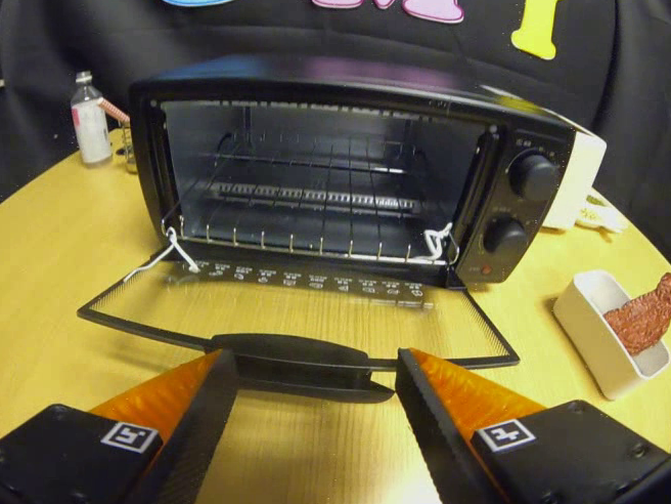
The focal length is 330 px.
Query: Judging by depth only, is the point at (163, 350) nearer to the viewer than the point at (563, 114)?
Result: Yes.
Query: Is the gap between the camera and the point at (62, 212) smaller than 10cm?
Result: No.
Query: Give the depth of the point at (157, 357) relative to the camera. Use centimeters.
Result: Approx. 21.7cm.
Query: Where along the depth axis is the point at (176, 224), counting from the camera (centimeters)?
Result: Approx. 27.2cm.
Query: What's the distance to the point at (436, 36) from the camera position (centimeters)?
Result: Approx. 60.2cm.
